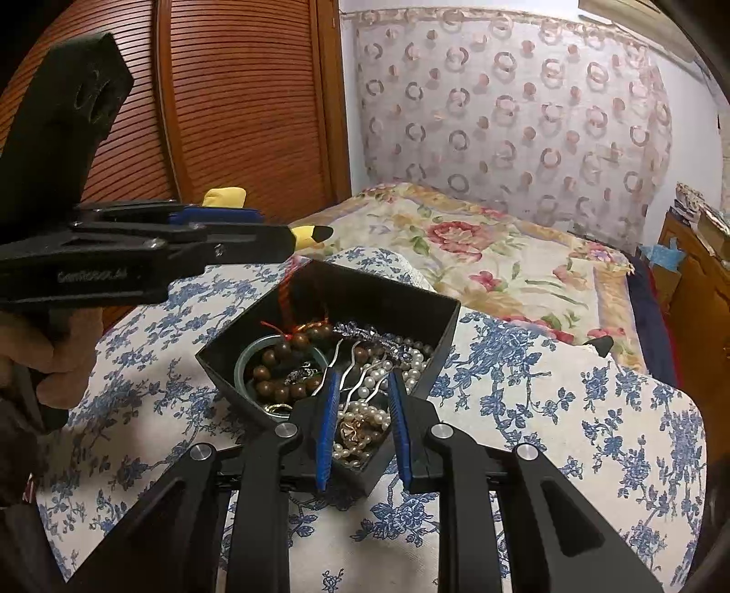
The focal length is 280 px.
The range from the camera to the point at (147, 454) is fifteen centimetres.
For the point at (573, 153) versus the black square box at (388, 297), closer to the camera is the black square box at (388, 297).
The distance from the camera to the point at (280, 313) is twenty-one centimetres.
